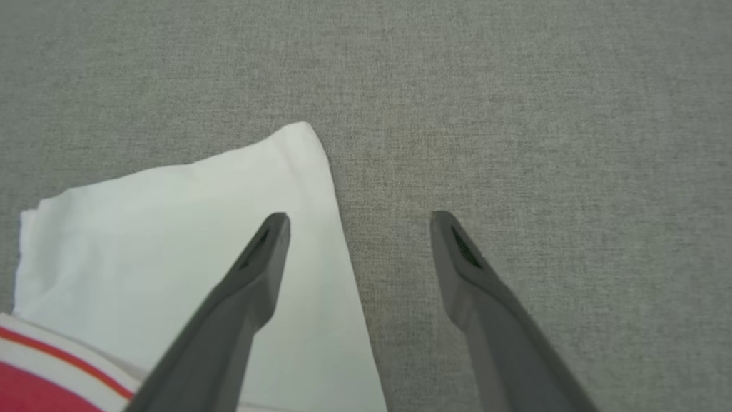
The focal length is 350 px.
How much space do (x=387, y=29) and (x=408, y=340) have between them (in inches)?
5.45

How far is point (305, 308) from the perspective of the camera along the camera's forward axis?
136 mm

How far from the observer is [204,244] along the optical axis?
0.459ft

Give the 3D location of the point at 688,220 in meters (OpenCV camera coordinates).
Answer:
(0.132, 0.006, 0.148)

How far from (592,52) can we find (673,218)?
3.18 inches

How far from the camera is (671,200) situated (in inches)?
5.88

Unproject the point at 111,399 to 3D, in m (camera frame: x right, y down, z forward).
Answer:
(-0.097, 0.074, 0.128)

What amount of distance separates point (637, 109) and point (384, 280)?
13.5 centimetres

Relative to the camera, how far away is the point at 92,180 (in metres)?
0.145

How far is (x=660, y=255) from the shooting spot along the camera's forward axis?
145 millimetres

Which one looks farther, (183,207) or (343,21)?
(343,21)

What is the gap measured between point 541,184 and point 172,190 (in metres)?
0.153

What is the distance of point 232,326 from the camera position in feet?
0.231

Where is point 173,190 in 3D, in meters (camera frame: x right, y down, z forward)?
(-0.081, -0.006, 0.143)

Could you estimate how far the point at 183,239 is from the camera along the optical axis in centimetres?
14.0

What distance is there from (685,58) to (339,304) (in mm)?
194

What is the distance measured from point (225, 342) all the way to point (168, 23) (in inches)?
6.73

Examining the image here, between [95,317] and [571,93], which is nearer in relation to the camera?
[95,317]

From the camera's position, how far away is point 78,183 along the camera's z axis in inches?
5.71

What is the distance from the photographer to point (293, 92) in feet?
0.513
